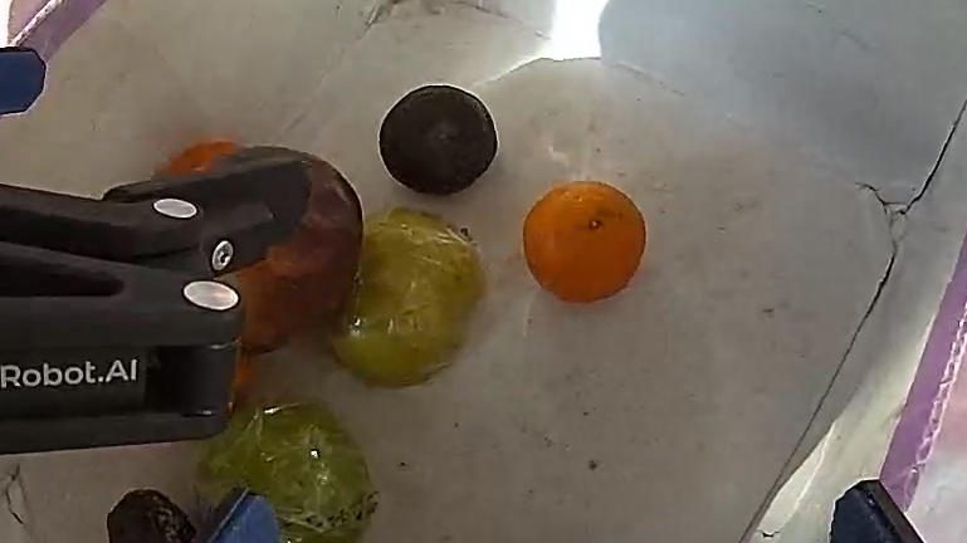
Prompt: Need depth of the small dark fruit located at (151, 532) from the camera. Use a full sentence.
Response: Measured from the camera, the small dark fruit located at (151, 532) is 21.6 cm away.

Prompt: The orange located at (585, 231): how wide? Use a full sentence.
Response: Side to side, the width of the orange located at (585, 231) is about 3.9 cm.

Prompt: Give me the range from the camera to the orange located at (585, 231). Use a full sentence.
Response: The depth of the orange located at (585, 231) is 24.4 cm.

